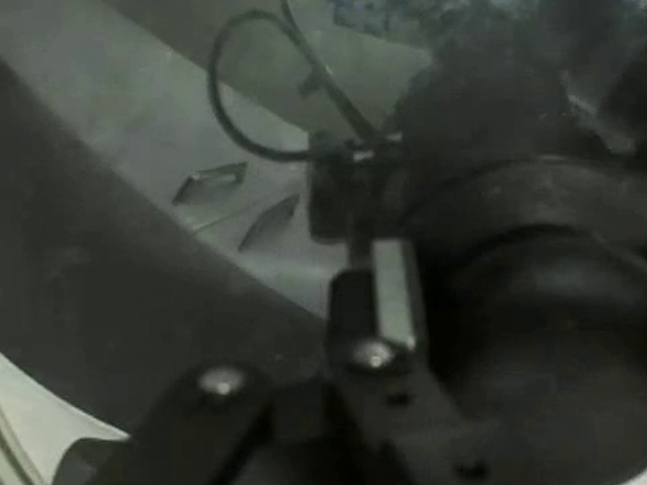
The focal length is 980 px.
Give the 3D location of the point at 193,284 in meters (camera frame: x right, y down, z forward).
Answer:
(-0.026, 0.008, 0.201)

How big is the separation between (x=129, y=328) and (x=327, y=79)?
0.068 m

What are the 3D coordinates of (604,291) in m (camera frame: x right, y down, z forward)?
(0.044, 0.008, 0.151)

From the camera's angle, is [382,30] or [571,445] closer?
[571,445]

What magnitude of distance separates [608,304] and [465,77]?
0.052 m

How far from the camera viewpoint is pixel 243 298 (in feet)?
0.656

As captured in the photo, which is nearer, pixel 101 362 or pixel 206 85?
pixel 206 85

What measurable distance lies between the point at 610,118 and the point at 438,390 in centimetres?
8.3

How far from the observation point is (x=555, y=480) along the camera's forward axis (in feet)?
0.520

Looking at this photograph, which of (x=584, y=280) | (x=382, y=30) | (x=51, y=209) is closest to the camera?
(x=584, y=280)

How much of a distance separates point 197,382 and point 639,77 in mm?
106

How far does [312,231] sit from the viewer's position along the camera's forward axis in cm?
19.2

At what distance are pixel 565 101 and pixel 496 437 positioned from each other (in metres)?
0.093

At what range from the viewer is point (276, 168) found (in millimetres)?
189

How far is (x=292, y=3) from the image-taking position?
17.8cm

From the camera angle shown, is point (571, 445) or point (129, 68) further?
point (129, 68)

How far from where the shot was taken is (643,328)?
0.153 m

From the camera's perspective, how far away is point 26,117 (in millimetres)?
192

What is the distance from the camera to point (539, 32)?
17.6 cm

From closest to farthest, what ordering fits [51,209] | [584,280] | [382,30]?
[584,280]
[382,30]
[51,209]

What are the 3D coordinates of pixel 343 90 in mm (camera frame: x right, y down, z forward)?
(4, -28, 182)

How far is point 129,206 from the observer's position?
19.6 centimetres
